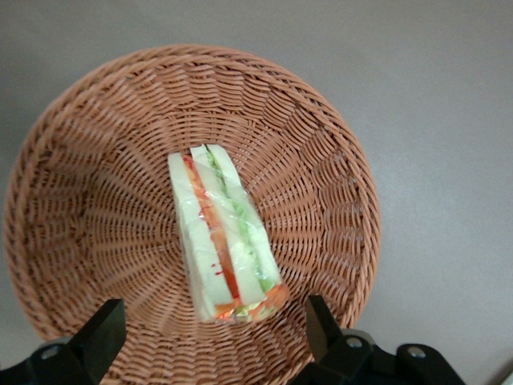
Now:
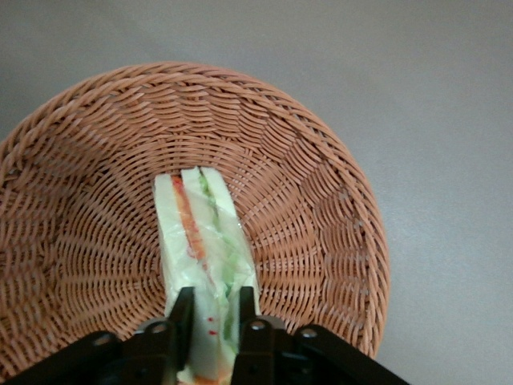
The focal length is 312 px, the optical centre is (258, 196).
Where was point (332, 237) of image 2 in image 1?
[329, 194]
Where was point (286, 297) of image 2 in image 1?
[292, 249]
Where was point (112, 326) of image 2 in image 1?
[142, 285]
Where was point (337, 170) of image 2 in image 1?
[332, 135]
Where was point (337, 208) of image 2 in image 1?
[334, 168]
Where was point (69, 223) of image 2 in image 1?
[94, 197]
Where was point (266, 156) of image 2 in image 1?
[268, 126]
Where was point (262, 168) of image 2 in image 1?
[265, 137]
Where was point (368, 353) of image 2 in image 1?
[364, 288]
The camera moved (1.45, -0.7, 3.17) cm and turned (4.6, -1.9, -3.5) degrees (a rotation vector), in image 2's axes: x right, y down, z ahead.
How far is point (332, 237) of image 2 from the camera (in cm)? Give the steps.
In image 1: (329, 194)
Lens distortion: small
With the camera's turn undone = (329, 194) rotated by (-4.6, 1.9, 3.5) degrees = (339, 224)
Parallax in y = 224 - 237 = -13 px
Pixels from centre = 224 - 196 = 28 px
Depth = (focal length * move down - pixels from centre * move ahead) / parallax = (312 * (-0.7) - 28 * 3.17) / (-13) = (-218.4 - 88.76) / (-13) = -307.16 / (-13) = 23.6 cm
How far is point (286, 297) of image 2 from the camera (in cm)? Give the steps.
In image 1: (292, 249)
Lens distortion: small
With the camera's turn undone = (292, 249) rotated by (-4.6, 1.9, 3.5) degrees = (299, 278)
Parallax in y = 278 - 297 = -19 px
Pixels from centre = 278 - 196 = 82 px
Depth = (focal length * move down - pixels from centre * move ahead) / parallax = (312 * (-0.7) - 82 * 3.17) / (-19) = (-218.4 - 259.94) / (-19) = -478.34 / (-19) = 25.2 cm
